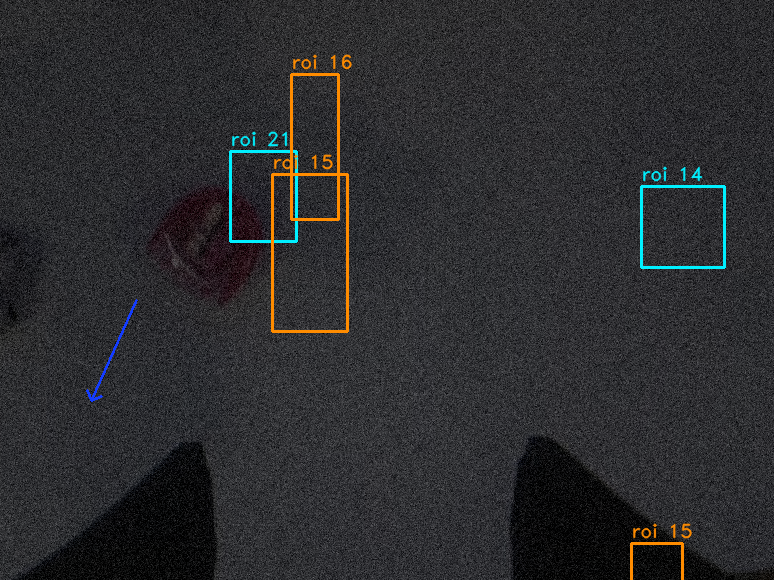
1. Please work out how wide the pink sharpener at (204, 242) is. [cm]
~3.8cm
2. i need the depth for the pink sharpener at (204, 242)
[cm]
~26.3cm
